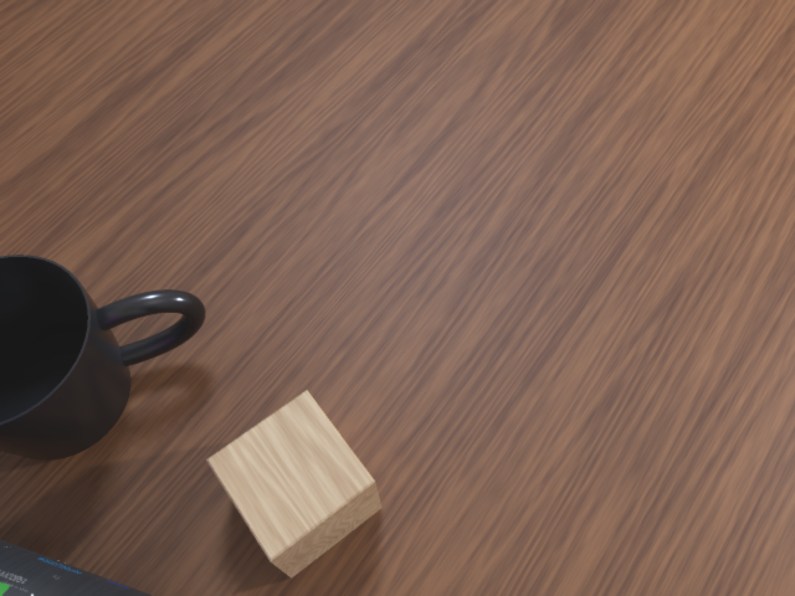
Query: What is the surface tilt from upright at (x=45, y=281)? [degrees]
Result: 5
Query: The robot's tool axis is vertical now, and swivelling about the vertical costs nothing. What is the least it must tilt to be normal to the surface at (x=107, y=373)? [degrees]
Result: 84
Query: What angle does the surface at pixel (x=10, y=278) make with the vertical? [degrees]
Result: 4
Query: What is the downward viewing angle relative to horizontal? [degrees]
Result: 61
